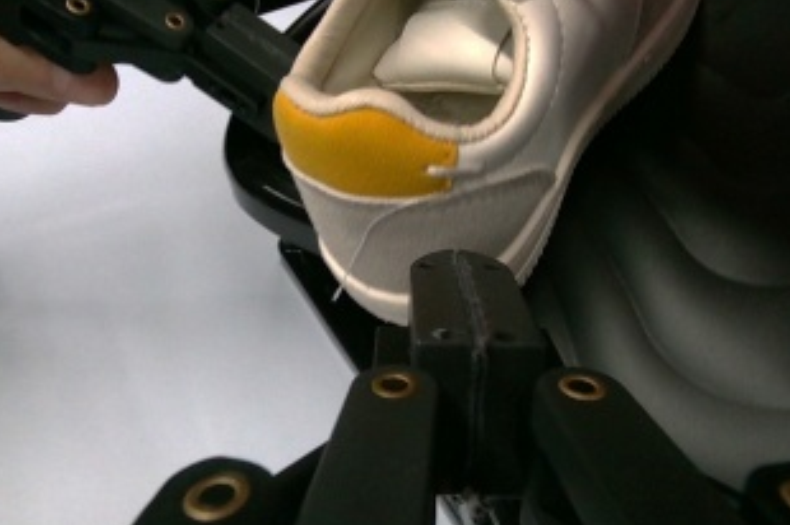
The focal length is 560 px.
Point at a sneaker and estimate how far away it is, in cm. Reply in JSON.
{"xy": [383, 115], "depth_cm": 11.9}
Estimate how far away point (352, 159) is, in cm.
12.6
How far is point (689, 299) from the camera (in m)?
0.14
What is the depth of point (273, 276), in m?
0.31
